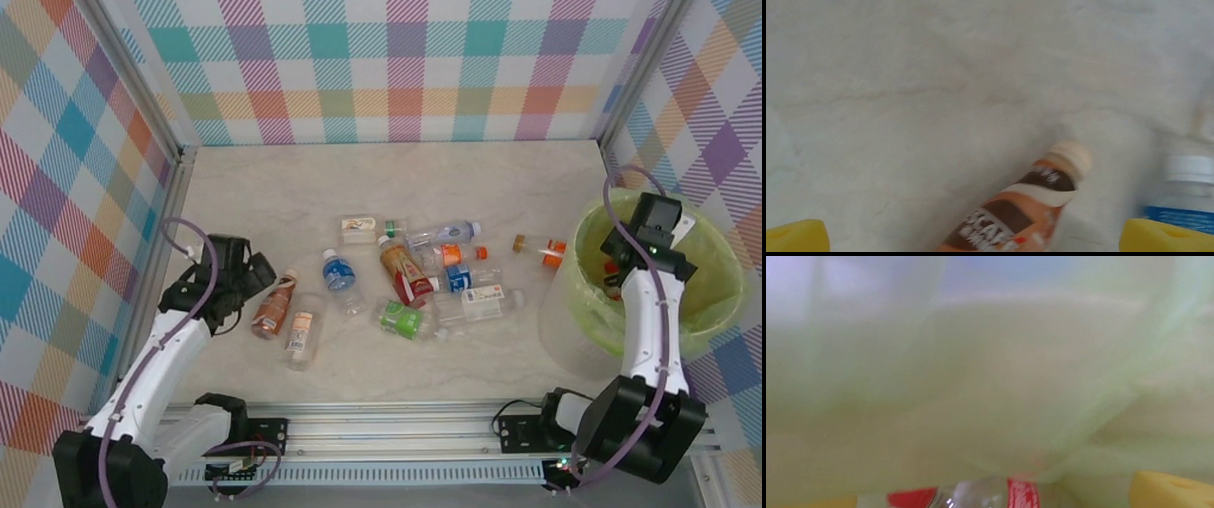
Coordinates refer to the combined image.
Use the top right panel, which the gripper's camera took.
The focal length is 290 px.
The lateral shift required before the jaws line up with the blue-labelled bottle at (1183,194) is 160mm right.
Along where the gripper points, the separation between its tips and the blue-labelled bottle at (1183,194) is 106mm.
